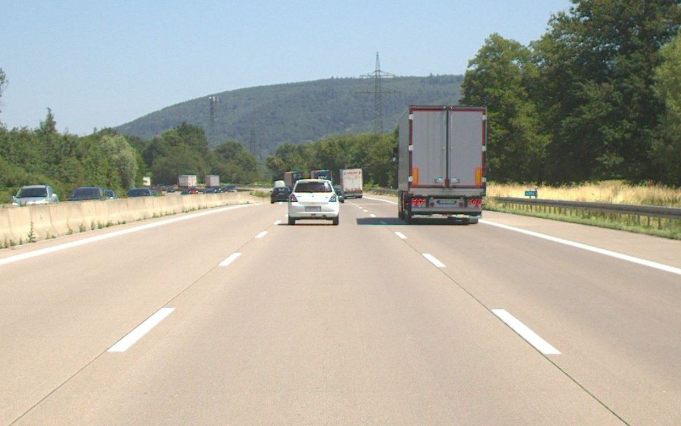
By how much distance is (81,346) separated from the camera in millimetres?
18555

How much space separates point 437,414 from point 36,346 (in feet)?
19.9

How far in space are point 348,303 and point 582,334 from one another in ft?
18.0

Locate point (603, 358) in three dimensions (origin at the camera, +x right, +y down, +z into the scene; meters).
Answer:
(2.19, 1.21, 17.50)

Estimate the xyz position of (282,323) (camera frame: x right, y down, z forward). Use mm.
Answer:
(-587, 1124, 21411)

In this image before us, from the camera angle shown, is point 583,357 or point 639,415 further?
point 583,357

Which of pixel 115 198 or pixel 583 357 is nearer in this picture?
pixel 583 357

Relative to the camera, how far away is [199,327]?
2060 centimetres

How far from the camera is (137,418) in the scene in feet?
43.0

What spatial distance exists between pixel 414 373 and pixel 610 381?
1.54 meters

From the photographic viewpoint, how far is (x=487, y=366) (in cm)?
1669

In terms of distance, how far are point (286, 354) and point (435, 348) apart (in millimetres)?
1450

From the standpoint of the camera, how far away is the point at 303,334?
19.8 m

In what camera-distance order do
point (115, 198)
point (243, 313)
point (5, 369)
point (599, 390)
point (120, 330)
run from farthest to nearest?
1. point (115, 198)
2. point (243, 313)
3. point (120, 330)
4. point (5, 369)
5. point (599, 390)

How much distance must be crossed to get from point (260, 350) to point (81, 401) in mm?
4097

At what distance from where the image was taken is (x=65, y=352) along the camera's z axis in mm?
17731

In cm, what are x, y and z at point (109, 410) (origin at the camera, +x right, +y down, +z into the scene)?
(-150, 127, 1366)

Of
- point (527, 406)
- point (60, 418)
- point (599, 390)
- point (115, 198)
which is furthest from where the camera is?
point (115, 198)

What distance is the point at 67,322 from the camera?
70.1ft

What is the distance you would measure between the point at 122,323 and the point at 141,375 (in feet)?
19.0

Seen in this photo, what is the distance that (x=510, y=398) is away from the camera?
1435cm

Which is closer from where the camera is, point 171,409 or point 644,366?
point 171,409

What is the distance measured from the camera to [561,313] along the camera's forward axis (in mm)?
23156
